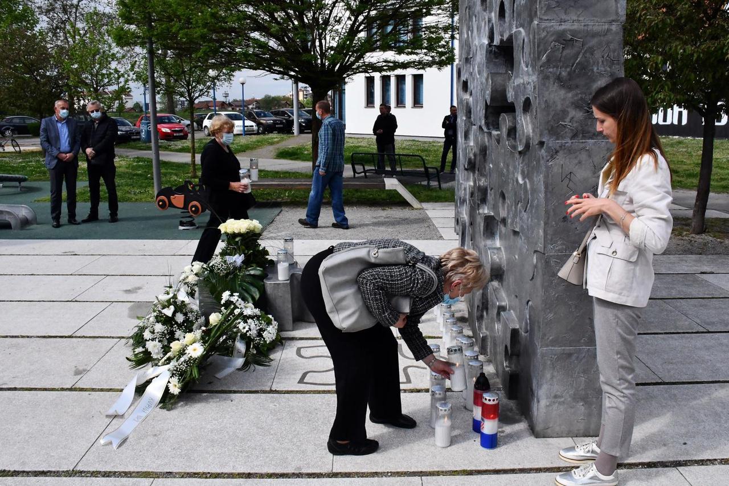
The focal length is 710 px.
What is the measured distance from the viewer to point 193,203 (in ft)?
26.9

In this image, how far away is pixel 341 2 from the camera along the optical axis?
43.6 ft

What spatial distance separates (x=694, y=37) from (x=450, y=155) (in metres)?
15.8

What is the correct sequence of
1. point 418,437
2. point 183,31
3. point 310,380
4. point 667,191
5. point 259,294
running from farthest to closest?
point 183,31, point 259,294, point 310,380, point 418,437, point 667,191

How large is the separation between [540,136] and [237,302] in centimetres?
286

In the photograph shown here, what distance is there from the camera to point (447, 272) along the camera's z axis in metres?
3.64

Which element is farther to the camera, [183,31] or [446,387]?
[183,31]

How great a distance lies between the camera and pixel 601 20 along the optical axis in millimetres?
3771

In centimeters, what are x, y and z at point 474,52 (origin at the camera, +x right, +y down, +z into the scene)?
(92, -160, 596)

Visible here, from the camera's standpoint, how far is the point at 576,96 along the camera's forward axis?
384cm

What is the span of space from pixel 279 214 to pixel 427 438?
8375mm

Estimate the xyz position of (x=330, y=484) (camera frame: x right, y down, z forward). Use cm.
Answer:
(-18, 127, 372)

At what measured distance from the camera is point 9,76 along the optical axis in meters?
33.9

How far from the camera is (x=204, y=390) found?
16.2ft

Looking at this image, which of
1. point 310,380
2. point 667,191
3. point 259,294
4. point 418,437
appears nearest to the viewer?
point 667,191

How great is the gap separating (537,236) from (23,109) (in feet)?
130

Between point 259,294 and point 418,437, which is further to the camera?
point 259,294

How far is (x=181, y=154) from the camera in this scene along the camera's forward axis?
85.8 ft

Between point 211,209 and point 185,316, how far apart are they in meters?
2.20

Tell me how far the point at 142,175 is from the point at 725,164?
1521 cm

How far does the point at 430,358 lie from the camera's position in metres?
4.05

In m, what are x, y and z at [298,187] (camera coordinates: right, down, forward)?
(-1.23, -1.05, 13.26)
